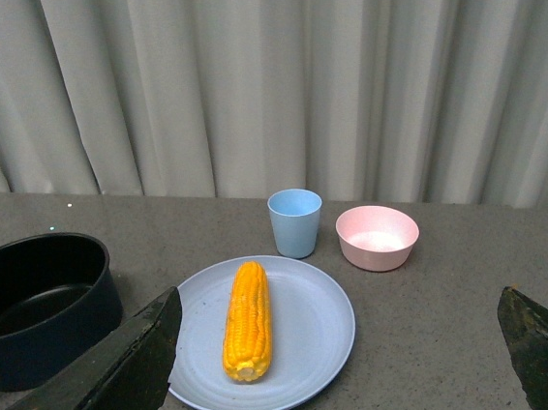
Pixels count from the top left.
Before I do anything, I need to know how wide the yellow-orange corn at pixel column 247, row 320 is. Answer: Around 4.7 centimetres.
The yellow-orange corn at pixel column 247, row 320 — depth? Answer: Around 40.1 centimetres.
